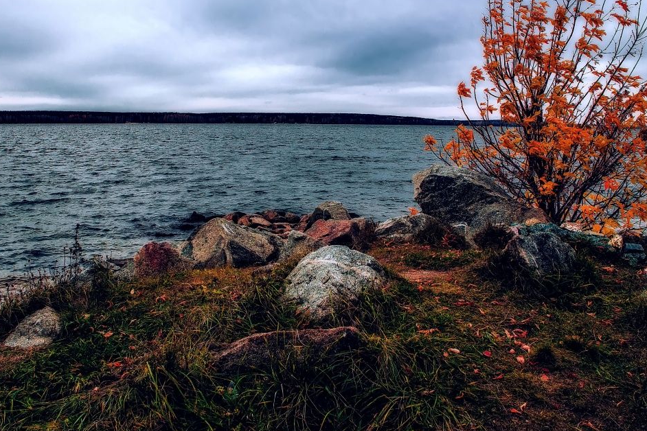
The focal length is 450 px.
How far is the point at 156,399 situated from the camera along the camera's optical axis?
4.02m

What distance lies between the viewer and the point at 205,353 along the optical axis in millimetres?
4568

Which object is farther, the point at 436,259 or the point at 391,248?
the point at 391,248

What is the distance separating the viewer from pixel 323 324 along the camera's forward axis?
5.36 m

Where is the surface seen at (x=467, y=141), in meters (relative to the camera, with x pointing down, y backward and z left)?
(-1.43, -8.68, -2.75)

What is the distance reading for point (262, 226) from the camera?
16552 millimetres

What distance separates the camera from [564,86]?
7.29m

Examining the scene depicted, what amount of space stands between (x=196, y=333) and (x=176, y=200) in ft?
64.9

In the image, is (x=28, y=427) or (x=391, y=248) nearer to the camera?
(x=28, y=427)

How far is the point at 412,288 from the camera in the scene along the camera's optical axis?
253 inches

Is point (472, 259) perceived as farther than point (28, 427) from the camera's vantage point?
Yes

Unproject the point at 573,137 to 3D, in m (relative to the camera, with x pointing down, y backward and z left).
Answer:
(-1.12, -6.54, -3.58)

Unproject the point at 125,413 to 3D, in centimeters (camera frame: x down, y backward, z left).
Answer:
(177, -403, 177)

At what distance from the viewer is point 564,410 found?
163 inches

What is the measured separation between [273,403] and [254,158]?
47668mm

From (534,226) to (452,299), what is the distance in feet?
5.85

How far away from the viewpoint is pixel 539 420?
13.2 feet

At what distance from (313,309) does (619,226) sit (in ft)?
17.3

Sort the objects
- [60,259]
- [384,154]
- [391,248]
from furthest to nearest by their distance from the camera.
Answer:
1. [384,154]
2. [60,259]
3. [391,248]

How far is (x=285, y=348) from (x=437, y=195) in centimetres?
716

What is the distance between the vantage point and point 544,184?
7.84 meters

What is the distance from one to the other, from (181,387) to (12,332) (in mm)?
3322

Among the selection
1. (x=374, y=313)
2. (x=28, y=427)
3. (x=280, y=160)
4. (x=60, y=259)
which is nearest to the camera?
(x=28, y=427)
